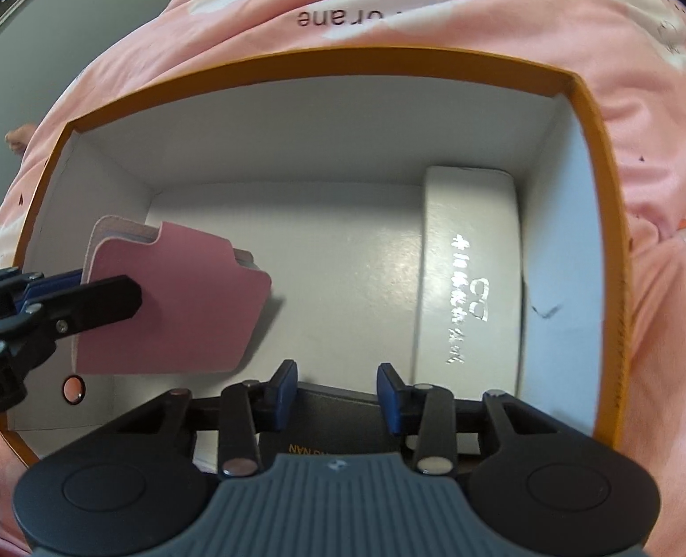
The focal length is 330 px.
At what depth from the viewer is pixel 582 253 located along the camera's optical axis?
0.108 meters

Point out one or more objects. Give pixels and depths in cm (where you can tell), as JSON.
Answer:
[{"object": "long white case", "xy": [468, 277], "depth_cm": 16.7}, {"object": "card holder", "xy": [180, 303], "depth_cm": 15.2}, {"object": "dark grey box", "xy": [335, 428]}]

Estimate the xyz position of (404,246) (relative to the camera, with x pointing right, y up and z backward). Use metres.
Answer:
(0.038, 0.020, -0.204)

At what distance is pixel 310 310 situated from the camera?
207 mm

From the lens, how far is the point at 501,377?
0.152 m

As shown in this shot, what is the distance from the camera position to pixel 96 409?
7.97 inches

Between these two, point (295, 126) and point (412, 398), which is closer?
point (412, 398)

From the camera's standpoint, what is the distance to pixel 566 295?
120mm

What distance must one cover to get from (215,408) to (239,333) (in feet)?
0.351

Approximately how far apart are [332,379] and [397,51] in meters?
0.178

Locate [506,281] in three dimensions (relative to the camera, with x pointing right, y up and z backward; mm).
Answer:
(88, -1, -163)

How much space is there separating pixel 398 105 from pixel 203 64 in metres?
0.249

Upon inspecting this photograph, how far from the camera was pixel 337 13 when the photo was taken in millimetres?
236

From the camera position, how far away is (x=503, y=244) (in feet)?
0.549

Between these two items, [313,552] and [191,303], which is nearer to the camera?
[313,552]

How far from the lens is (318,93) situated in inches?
5.61

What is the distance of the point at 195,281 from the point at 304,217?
92mm

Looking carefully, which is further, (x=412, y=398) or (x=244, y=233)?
(x=244, y=233)
